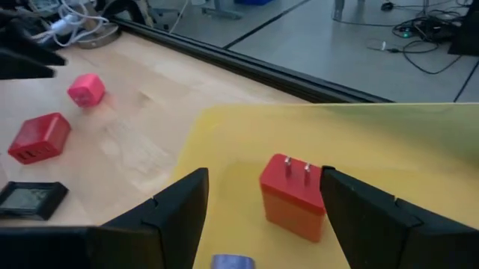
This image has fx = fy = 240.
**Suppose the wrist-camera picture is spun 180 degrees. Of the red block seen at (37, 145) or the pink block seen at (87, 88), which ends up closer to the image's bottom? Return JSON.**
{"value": "the pink block"}

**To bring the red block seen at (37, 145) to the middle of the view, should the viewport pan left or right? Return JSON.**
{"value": "left"}

